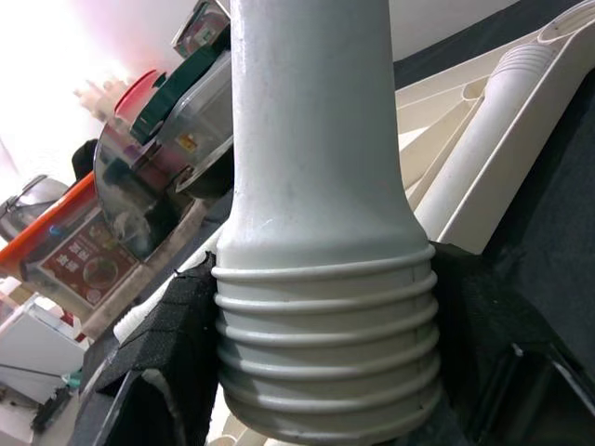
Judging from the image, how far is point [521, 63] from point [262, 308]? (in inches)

12.5 in

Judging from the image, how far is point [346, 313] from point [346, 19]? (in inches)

2.2 in

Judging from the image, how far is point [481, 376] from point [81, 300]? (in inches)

47.6 in

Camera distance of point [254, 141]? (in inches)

3.1 in

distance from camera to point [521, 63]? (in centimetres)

29.1 cm

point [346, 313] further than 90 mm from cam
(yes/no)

no

